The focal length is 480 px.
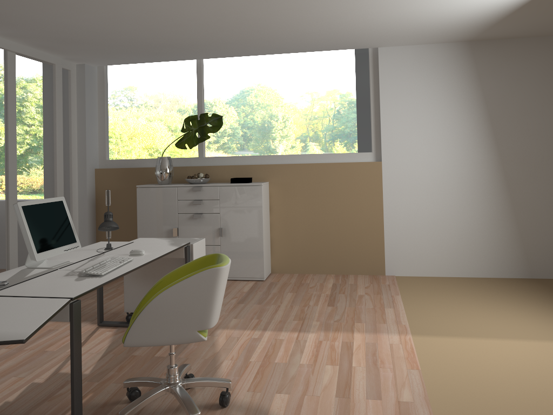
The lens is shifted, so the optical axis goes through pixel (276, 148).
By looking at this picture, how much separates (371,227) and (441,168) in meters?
1.03

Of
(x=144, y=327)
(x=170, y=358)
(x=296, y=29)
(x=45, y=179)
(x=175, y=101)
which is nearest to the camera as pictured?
(x=144, y=327)

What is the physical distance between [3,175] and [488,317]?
183 inches

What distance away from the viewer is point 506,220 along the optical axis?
206 inches

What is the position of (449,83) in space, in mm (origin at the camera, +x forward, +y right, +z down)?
(5364, 1947, -735)

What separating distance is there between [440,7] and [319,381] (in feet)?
10.2

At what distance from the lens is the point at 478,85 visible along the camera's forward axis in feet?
17.4

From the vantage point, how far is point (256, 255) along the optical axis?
534cm

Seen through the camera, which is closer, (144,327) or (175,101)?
(144,327)

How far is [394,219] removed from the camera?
214 inches

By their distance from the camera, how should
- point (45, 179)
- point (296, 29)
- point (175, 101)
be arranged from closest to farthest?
point (296, 29) < point (45, 179) < point (175, 101)

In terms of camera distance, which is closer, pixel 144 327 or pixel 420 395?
pixel 144 327

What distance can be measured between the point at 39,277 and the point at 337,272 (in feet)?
11.6

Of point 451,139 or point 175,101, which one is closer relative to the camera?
point 451,139

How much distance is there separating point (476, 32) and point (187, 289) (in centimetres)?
406

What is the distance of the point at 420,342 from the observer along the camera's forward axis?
344 cm

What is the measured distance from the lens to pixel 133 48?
5280 mm

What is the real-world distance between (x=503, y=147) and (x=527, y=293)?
5.11 feet

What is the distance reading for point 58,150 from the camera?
552 centimetres

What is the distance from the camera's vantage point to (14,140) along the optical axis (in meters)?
4.85

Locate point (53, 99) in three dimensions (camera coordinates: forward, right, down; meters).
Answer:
(5.49, -2.58, -0.57)

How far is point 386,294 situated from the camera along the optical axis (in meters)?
4.67

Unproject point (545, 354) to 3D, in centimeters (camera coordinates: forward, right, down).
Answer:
(318, 180, 138)
